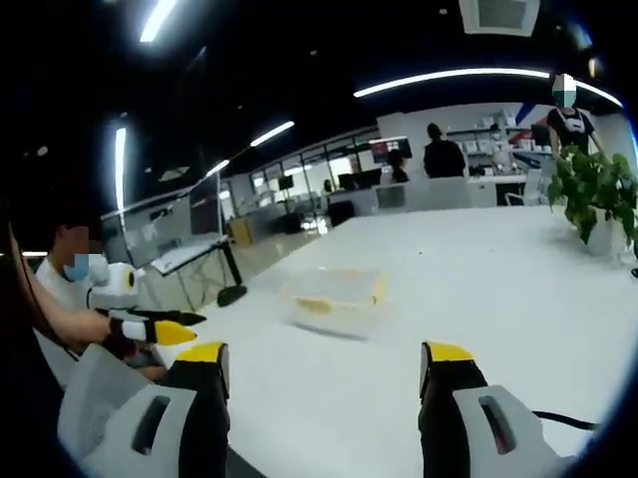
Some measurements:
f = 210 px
Between the spot at (x=229, y=264) and the spot at (x=447, y=367), which is nearer the lens?
spot at (x=447, y=367)

Estimate how far from the lens the spot at (x=501, y=219) is. In m, please.
0.619

ok so the spot at (x=380, y=108) and the spot at (x=169, y=263), which one is further away from the camera in this shot
spot at (x=380, y=108)

Now find how far the spot at (x=231, y=209) is from the spot at (x=501, y=219). In m, please.
5.510

Estimate the distance between the camera and the spot at (x=234, y=184). In m, please.
5.204

Find the distance between the spot at (x=231, y=209) and the camera. In m, please.
5.121

